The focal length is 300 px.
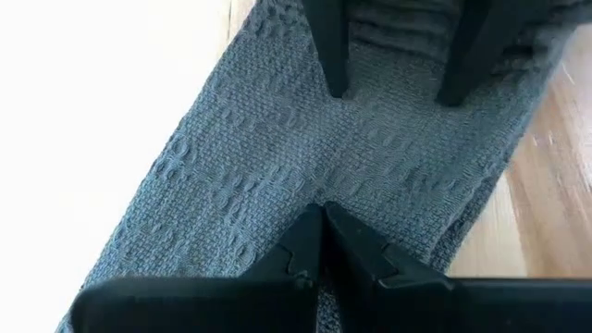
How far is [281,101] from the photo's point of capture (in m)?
0.132

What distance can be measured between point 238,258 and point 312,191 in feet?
0.125

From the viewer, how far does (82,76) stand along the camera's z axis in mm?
134

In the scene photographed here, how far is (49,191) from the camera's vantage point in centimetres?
12.8

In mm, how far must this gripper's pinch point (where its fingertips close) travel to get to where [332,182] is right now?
17

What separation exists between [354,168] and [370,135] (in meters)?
0.015

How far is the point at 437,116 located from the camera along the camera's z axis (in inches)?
4.64

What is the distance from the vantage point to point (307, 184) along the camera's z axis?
12.0 cm

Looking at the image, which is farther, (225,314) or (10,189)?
(10,189)

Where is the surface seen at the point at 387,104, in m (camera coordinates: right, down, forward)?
(0.037, -0.027, 0.125)

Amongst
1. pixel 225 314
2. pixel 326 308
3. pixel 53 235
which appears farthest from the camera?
pixel 53 235

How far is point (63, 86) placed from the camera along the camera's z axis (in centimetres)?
13.4

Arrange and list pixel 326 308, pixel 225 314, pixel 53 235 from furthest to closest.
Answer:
pixel 53 235, pixel 326 308, pixel 225 314

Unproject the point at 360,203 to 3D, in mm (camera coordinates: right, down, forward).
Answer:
(24, 13, 114)

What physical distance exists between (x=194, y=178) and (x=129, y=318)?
0.093 metres

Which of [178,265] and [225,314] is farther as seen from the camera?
[178,265]

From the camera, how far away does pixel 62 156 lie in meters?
0.129

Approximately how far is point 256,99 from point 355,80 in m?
0.044

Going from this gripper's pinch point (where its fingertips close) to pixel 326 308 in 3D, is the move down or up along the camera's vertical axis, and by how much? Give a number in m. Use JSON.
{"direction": "down", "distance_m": 0.024}

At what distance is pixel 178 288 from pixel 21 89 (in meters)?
0.164

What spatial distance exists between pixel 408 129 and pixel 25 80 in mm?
175

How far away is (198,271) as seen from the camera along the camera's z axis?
0.114m

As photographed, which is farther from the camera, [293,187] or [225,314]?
[293,187]

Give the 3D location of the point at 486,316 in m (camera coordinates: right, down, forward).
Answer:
(0.022, 0.017, 0.035)

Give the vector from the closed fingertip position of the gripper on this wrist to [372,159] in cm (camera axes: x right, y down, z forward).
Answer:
(1.9, -2.3, 0.9)

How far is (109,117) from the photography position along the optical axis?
128 mm

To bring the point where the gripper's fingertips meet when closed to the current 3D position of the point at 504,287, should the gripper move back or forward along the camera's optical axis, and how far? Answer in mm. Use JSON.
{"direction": "back", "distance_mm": 75}
